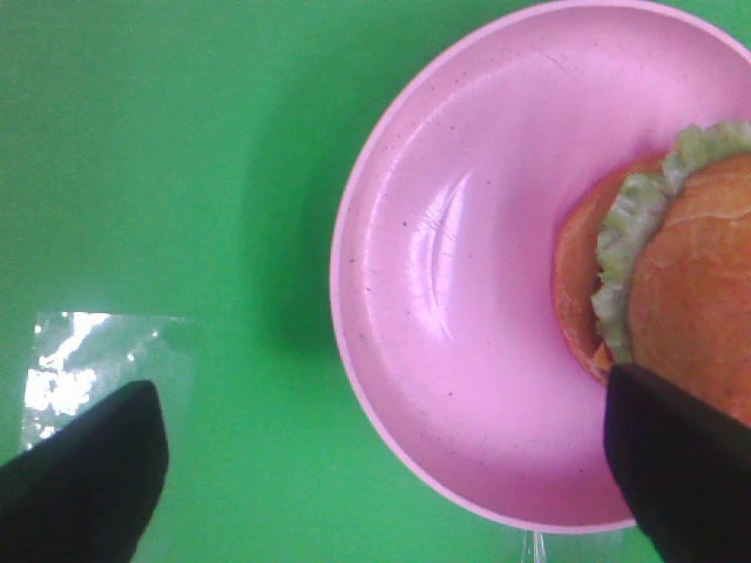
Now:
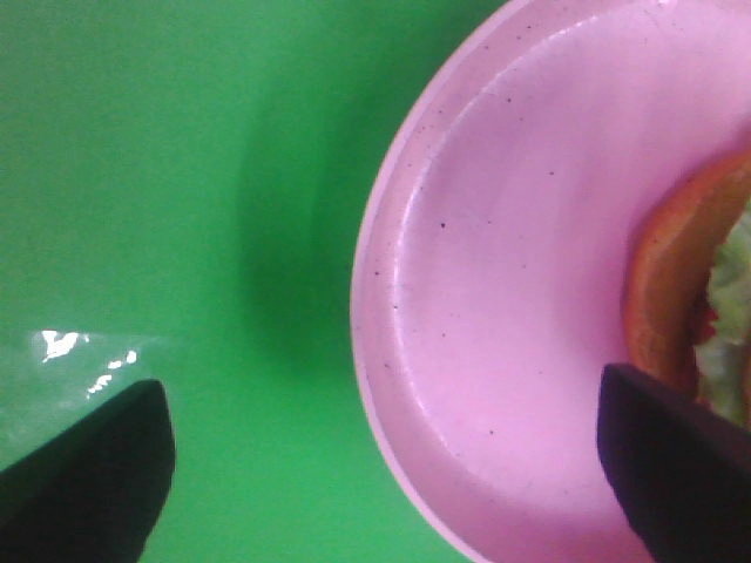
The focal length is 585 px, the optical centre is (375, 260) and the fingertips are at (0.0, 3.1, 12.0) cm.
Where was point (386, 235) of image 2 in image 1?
[358, 230]
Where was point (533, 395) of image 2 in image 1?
[483, 361]
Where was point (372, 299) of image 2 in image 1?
[348, 281]
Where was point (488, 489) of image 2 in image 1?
[449, 442]
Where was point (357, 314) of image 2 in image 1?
[336, 293]
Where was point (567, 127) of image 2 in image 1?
[499, 147]
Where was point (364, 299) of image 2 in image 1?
[341, 281]
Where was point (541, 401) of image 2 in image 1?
[490, 366]
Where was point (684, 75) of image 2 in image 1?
[588, 107]
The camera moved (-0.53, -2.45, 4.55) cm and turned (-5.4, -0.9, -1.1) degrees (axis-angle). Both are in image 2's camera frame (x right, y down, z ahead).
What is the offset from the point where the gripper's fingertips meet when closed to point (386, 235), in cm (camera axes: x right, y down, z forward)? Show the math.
Same point in image 1: (358, 230)
Lens distortion: small
Without the rotation = (358, 230) rotated by (5.4, 0.9, 1.1) degrees = (368, 174)
Shift in y = 174 − 235 = -61 px
Pixels from centre = 174 − 260 = -86 px
Depth = (focal length × move down − pixels from centre × move ahead) / shift = (585 × (-2.45) − (-86) × 4.55) / (-61) = (-1433.25 − (-391.3)) / (-61) = -1041.95 / (-61) = 17.1 cm
Right of the camera = (x − centre x) × depth / focal length = (386 − 375) × 17.1 / 585 = 0.3 cm
Down from the camera = (y − centre y) × depth / focal length = (235 − 260) × 17.1 / 585 = -0.7 cm
From the fingertips = (right, down, depth) − fingertips = (0.3, -0.7, 17.1) − (0.0, 3.1, 12.0) = (0.3, -3.8, 5.1) cm
Is that point where the fingertips would close? no
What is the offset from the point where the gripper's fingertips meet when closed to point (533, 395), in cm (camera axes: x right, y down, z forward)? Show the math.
Same point in image 1: (483, 361)
Lens distortion: small
Without the rotation = (483, 361) rotated by (5.4, 0.9, 1.1) degrees = (490, 307)
Shift in y = 307 − 395 = -88 px
Pixels from centre = 307 − 260 = 47 px
Depth = (focal length × move down − pixels from centre × move ahead) / shift = (585 × (-2.45) − 47 × 4.55) / (-88) = (-1433.25 − 213.85) / (-88) = -1647.1 / (-88) = 18.7 cm
Right of the camera = (x − centre x) × depth / focal length = (533 − 375) × 18.7 / 585 = 5.1 cm
Down from the camera = (y − centre y) × depth / focal length = (395 − 260) × 18.7 / 585 = 4.3 cm
From the fingertips = (right, down, depth) − fingertips = (5.1, 4.3, 18.7) − (0.0, 3.1, 12.0) = (5.1, 1.2, 6.7) cm
Is that point where the fingertips would close? no
